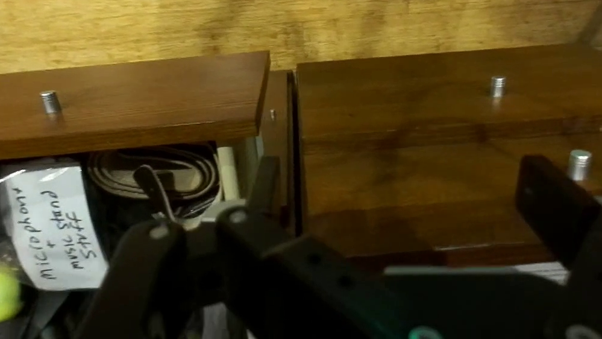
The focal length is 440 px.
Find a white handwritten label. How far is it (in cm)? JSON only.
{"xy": [50, 230], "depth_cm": 38.4}
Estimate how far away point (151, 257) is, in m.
0.099
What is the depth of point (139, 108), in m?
0.358
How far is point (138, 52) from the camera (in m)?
1.258
